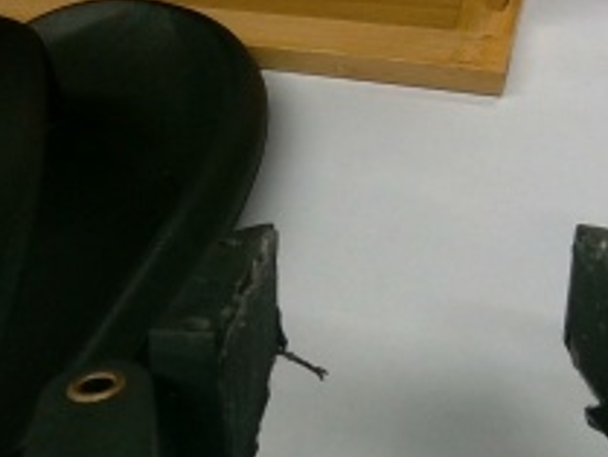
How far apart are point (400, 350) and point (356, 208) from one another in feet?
0.152

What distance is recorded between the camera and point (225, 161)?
0.563 feet

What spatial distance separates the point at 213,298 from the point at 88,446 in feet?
0.081

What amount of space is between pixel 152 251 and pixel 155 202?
0.065ft

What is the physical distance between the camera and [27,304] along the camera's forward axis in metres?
0.164

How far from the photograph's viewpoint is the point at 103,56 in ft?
0.712

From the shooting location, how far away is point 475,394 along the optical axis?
0.136 m

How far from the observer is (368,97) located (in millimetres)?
206

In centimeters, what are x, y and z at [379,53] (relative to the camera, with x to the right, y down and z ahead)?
(2.5, -5.7, 20.5)

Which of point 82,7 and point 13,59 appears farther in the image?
point 82,7

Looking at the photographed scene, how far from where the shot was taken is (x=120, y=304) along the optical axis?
149mm

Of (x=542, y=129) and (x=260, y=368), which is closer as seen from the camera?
(x=260, y=368)

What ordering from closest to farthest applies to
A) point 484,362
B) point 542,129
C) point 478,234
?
point 484,362
point 478,234
point 542,129

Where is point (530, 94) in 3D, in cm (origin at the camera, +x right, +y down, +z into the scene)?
(7.3, -4.3, 19.6)

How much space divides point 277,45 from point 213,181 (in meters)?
0.071

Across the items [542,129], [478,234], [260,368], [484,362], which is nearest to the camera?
[260,368]

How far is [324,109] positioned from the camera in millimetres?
206

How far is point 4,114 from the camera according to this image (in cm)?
13.9

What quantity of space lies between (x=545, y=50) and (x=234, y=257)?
0.534ft

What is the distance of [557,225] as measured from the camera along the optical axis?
0.528 ft

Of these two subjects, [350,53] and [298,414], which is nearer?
[298,414]

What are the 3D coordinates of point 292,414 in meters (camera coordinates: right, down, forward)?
(-0.002, 0.041, 0.141)

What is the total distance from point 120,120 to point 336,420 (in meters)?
0.117
